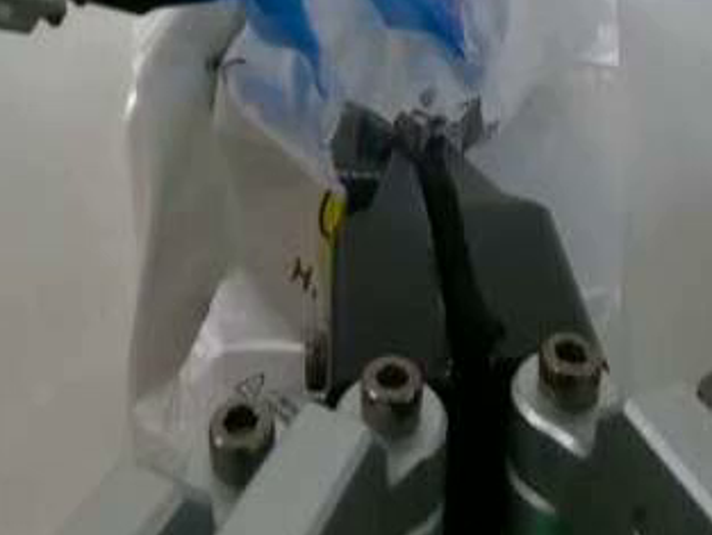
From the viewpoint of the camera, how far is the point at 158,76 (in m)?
0.419

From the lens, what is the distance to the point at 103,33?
514 mm

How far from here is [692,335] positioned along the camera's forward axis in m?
0.466

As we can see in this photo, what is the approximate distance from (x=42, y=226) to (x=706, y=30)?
1.542 feet

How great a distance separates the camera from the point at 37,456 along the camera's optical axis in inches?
23.92

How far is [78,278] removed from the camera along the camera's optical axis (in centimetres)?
56.2

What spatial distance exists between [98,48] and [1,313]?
18.7 cm

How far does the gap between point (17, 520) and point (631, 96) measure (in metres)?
0.538

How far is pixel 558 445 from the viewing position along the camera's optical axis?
0.089 m

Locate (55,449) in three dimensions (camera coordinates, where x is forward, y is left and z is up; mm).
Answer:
(602, 241, -109)

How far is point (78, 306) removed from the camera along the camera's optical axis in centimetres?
56.7

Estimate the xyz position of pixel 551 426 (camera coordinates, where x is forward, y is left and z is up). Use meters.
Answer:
(0.090, -0.023, -0.014)

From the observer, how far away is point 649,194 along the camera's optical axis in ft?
1.484

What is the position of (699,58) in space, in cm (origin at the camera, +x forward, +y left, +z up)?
(42.9, -20.1, 9.2)

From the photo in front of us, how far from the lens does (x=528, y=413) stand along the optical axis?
3.58 inches
